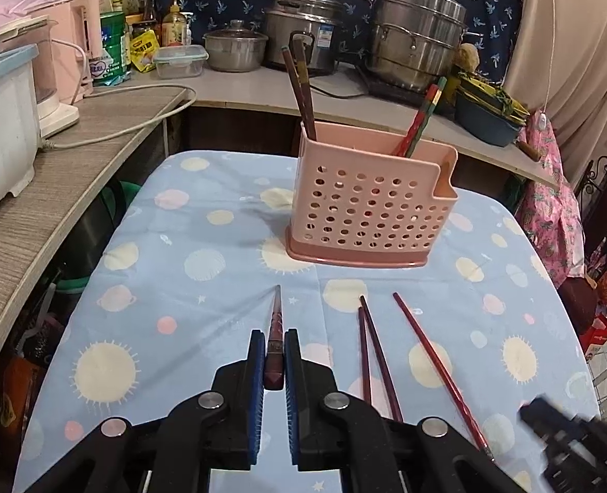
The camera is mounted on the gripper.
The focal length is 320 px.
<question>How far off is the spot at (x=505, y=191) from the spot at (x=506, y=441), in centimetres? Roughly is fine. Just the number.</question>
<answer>92</answer>
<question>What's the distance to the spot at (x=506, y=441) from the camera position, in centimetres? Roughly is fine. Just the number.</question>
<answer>24</answer>
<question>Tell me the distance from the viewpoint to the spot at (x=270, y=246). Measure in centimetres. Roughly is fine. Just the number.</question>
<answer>38</answer>
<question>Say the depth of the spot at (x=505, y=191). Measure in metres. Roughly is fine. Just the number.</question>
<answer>0.92</answer>
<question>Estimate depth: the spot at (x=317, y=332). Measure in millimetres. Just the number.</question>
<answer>308</answer>
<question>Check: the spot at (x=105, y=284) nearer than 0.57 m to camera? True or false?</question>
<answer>True</answer>
